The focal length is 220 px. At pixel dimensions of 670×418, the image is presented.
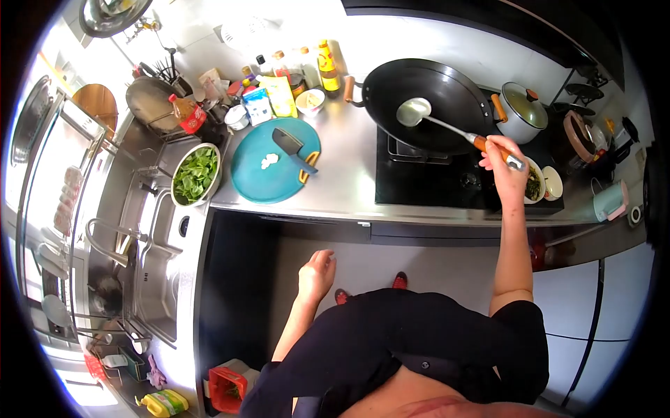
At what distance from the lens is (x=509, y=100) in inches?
18.22

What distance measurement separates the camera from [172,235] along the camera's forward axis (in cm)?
87.3

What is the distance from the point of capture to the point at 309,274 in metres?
0.441

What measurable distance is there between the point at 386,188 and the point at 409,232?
419mm

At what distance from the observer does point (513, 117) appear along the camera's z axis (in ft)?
1.546

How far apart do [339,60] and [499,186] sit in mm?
708

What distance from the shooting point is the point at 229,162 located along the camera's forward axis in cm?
78.1

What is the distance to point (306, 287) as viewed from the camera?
0.426 meters

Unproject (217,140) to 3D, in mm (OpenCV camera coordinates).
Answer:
(-504, -242, 819)

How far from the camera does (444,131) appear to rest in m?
0.611

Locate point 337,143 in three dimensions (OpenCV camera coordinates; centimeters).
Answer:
(1.7, -18.8, 75.7)

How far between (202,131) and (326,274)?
29.83 inches

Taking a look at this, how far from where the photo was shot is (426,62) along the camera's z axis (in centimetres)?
54.5

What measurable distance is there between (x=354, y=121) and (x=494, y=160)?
0.626 meters

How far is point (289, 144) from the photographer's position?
2.431 ft

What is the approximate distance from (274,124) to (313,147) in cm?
22.1

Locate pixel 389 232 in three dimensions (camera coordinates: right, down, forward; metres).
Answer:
(0.287, 0.188, 1.066)

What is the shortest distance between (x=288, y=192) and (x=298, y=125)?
27.5 centimetres
